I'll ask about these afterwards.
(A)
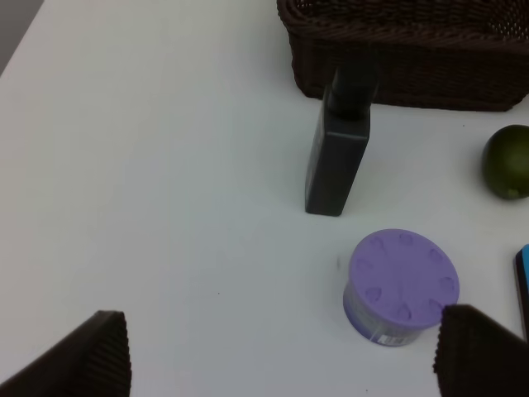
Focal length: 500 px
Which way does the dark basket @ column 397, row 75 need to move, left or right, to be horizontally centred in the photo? Left.
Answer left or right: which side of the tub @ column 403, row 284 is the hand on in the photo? Left.
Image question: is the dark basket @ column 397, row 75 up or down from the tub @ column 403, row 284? Up.
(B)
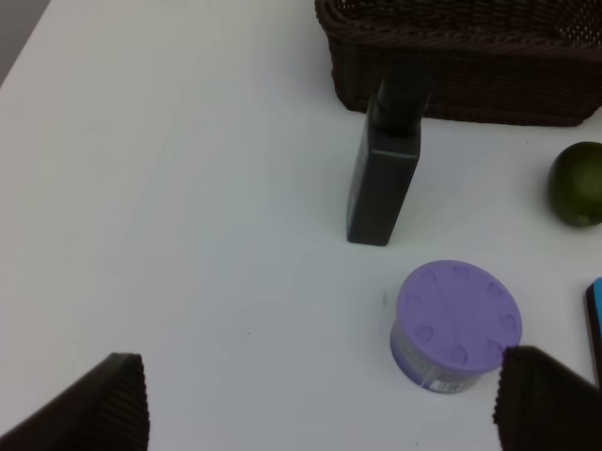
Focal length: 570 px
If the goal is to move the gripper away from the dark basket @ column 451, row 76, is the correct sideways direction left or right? Left.
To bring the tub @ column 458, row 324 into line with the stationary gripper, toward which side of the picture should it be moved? Left.
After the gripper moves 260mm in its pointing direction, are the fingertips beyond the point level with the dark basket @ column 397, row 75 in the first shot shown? No.
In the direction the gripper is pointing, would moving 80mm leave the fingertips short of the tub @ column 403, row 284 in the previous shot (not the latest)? Yes.
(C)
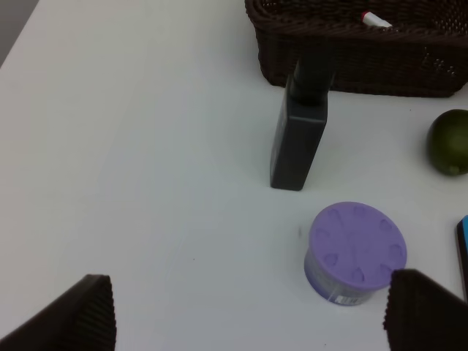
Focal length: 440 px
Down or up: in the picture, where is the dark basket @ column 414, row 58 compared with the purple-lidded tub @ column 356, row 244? Up.
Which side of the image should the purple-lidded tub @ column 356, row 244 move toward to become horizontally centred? Left.
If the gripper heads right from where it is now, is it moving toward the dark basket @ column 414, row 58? Yes.
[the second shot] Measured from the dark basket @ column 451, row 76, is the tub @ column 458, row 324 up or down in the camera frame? Down.
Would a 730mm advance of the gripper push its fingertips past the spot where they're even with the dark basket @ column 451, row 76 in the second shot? Yes.
